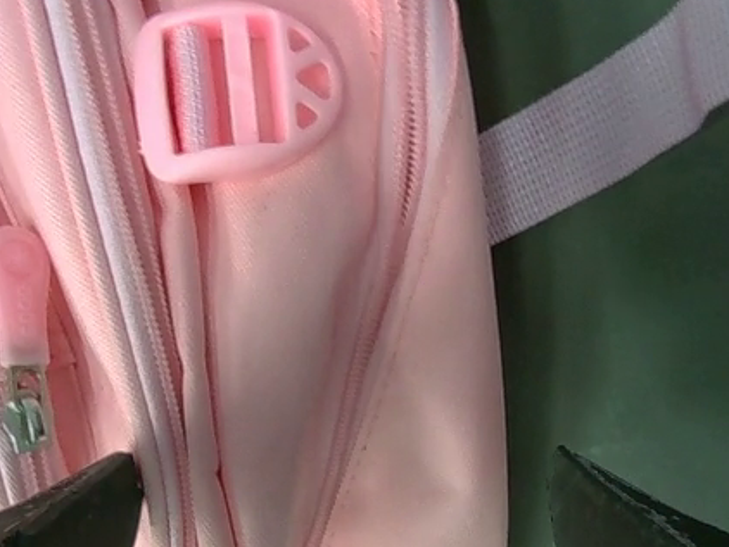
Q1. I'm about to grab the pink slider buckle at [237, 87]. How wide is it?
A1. 3.8 centimeters

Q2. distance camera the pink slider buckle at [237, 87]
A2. 12.1 centimeters

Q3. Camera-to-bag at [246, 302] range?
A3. 13.0 centimeters

